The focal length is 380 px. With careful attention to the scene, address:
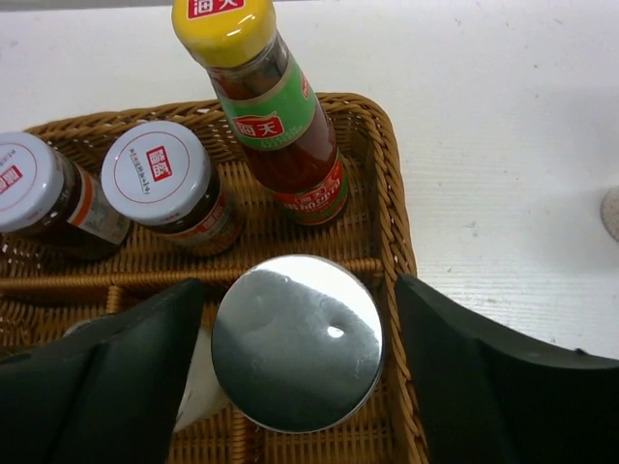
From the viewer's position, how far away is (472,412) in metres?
0.080

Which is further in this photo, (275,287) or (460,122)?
(460,122)

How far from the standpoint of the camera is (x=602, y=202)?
11.35 inches

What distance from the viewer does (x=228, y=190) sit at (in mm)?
259

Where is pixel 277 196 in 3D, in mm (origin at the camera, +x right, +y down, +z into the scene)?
(-20, -23, 225)

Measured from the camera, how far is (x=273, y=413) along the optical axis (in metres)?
0.117

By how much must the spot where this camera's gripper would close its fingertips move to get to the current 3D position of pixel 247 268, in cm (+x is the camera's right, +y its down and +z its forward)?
(-3.4, 0.1, 8.5)

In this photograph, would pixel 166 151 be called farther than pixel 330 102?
No

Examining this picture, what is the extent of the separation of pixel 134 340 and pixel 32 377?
34 millimetres

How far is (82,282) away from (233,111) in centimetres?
16.3

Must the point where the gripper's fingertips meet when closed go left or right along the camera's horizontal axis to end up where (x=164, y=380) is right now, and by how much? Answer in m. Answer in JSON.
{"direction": "left", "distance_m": 0.038}

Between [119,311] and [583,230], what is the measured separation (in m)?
0.335

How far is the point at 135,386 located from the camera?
0.310ft

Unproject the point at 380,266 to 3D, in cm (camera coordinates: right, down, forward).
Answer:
(4.2, 1.9, 22.9)

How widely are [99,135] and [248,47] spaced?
21.5 centimetres

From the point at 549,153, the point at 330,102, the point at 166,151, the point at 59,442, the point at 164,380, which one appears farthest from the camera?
the point at 549,153

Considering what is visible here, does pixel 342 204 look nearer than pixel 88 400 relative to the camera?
No

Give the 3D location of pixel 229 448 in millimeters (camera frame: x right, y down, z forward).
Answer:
(-54, 141, 251)

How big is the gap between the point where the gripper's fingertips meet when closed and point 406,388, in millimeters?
103

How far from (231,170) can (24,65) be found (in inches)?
10.65

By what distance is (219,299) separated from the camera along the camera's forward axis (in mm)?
277

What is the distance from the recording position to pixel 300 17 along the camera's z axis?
37.7 cm

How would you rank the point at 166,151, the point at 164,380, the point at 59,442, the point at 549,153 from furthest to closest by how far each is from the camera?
1. the point at 549,153
2. the point at 166,151
3. the point at 164,380
4. the point at 59,442

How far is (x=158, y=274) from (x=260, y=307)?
0.447 feet

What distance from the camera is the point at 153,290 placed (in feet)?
0.812

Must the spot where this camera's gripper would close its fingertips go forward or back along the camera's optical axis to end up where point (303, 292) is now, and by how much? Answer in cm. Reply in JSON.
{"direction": "back", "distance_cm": 2.2}

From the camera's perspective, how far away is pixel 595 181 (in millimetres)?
296
